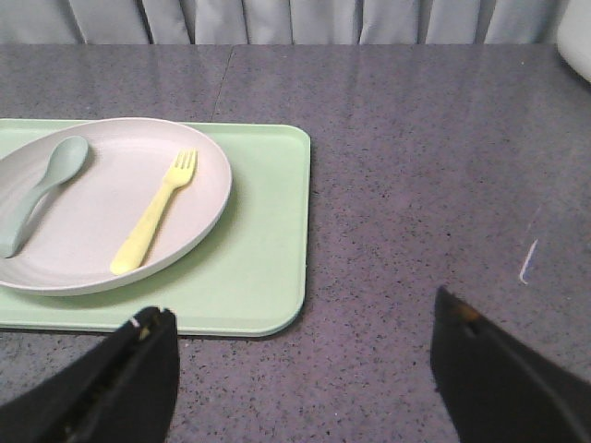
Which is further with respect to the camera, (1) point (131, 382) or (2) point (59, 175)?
(2) point (59, 175)

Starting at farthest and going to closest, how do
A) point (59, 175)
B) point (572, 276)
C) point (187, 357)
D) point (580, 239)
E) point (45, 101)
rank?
point (45, 101), point (59, 175), point (580, 239), point (572, 276), point (187, 357)

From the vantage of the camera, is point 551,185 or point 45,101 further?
point 45,101

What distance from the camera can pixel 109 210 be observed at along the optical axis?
41.1 centimetres

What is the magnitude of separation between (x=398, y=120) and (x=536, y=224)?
0.646 feet

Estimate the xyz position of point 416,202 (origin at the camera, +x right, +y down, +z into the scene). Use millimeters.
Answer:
(115, -8, 422)

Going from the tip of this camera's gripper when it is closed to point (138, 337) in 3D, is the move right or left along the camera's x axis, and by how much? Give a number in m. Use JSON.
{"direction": "left", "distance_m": 0.035}

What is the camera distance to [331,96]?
57.4cm

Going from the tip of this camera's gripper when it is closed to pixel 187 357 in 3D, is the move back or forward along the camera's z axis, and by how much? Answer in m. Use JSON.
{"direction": "forward", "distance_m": 0.192}

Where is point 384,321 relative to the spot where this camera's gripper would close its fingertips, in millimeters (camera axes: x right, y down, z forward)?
(63, 48, 211)

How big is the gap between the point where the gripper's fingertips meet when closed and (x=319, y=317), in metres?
0.219

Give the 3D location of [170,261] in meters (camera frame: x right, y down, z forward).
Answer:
(-0.092, 0.038, 0.341)

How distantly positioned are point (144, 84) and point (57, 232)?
11.14 inches

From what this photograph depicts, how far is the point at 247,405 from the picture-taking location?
0.931 ft

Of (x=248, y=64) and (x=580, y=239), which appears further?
(x=248, y=64)

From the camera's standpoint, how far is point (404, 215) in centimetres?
40.9

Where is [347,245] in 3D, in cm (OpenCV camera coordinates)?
(4.6, 2.9, 38.3)

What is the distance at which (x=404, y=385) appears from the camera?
0.958 feet

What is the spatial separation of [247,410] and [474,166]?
324 millimetres

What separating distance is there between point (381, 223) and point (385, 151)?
0.112 m

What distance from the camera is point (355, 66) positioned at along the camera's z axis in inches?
24.94

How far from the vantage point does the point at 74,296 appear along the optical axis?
0.344 meters

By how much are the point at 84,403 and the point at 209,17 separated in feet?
2.271

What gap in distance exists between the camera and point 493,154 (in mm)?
475

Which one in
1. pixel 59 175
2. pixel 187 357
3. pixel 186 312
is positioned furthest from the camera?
pixel 59 175

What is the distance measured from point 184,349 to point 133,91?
394 millimetres

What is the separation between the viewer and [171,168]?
0.453m
